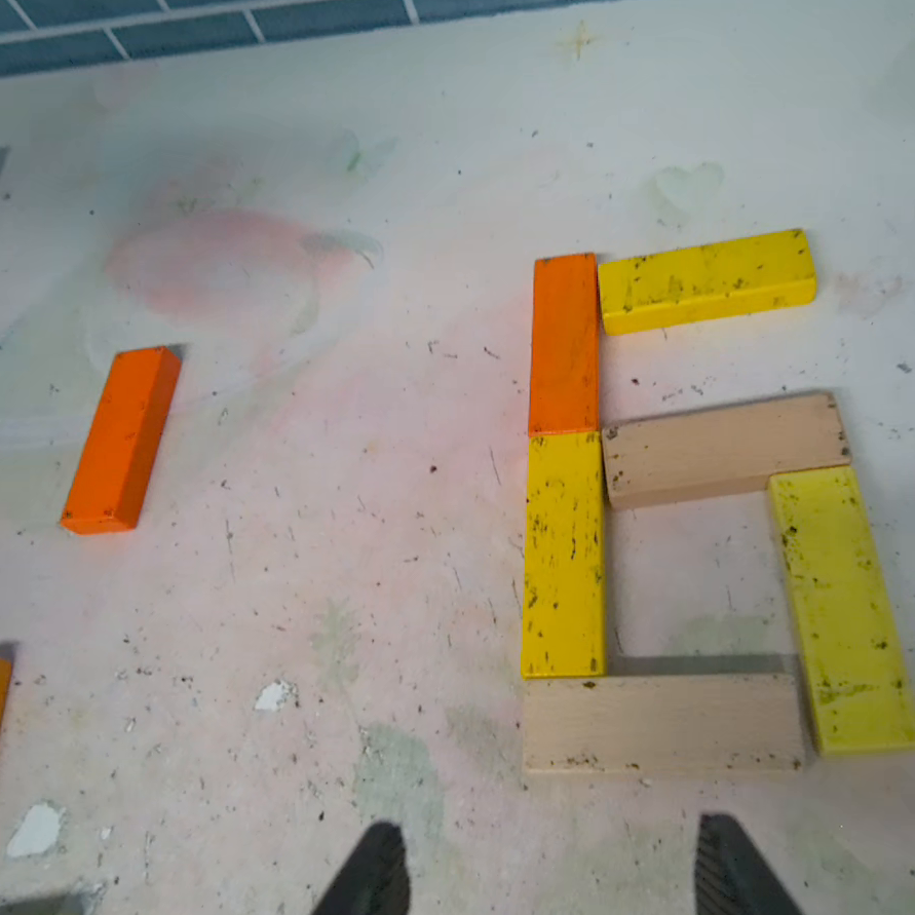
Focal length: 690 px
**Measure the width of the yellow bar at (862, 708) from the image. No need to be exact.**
Approximately 0.03 m

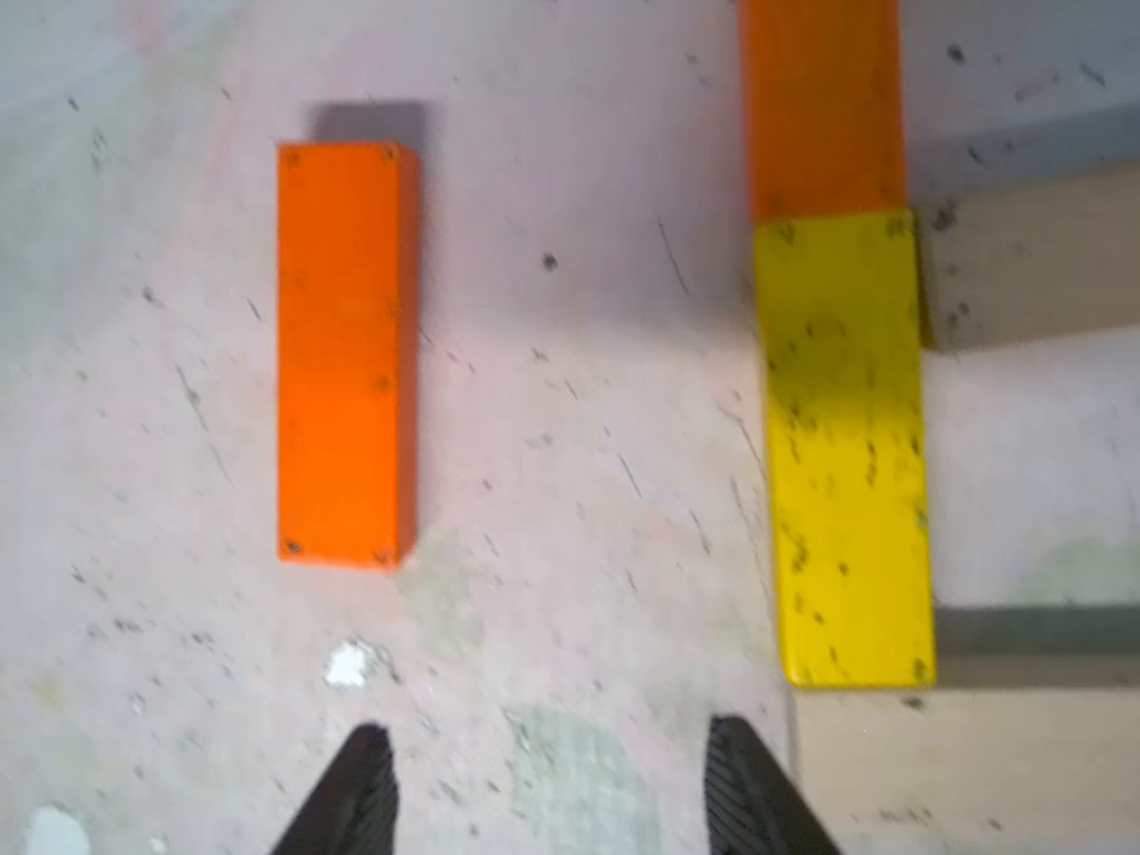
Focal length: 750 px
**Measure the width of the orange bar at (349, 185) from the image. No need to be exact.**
Approximately 0.03 m

